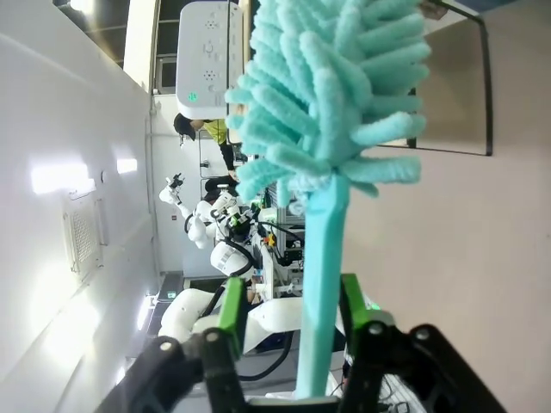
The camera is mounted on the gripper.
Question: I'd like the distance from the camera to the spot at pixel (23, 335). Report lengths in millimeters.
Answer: Its depth is about 1487 millimeters.

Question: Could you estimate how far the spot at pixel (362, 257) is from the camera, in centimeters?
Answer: Roughly 77.7 centimeters from the viewpoint.

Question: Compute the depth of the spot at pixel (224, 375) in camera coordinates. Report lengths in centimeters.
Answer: Close to 8.4 centimeters.

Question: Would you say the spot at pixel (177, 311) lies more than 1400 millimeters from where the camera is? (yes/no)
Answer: no

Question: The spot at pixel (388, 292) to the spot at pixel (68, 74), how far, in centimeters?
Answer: Estimated: 310.1 centimeters.

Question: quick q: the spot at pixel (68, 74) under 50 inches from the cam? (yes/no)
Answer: no

